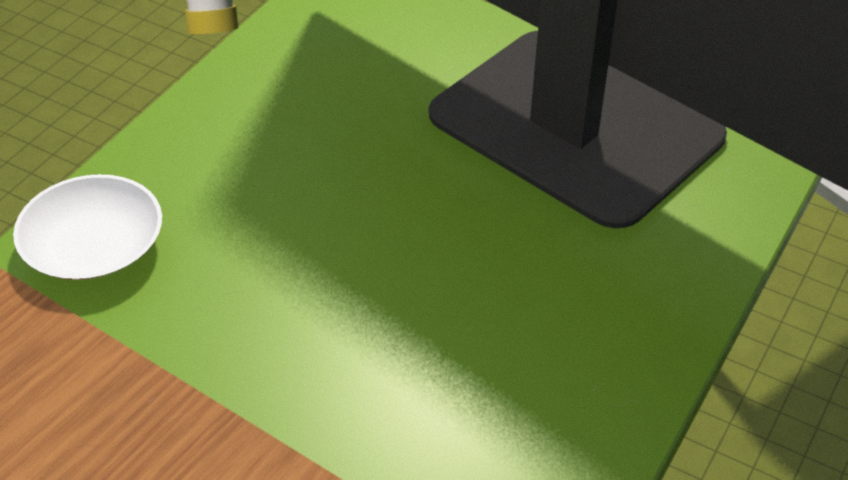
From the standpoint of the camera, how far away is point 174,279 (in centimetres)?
99.3

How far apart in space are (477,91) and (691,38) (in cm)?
22.8

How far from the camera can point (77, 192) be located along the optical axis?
3.399ft

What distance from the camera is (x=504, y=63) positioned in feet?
3.823

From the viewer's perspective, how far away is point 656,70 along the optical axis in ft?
3.323

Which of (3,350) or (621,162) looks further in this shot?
(621,162)

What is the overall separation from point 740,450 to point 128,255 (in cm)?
108.3

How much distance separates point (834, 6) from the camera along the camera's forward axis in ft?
2.847

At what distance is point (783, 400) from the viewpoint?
1864mm

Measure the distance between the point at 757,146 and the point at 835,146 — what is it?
0.572 feet

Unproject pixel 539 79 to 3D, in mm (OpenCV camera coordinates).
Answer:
(96, -134, 1073)

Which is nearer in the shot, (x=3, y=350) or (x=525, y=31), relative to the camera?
(x=3, y=350)

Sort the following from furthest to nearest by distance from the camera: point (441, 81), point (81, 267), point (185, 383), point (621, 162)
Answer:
point (441, 81)
point (621, 162)
point (81, 267)
point (185, 383)

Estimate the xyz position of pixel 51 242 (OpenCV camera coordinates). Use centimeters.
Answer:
(-29.2, 0.2, 101.2)

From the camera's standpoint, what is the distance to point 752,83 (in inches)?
37.53

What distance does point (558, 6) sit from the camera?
3.316 feet

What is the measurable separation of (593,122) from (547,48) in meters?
0.078
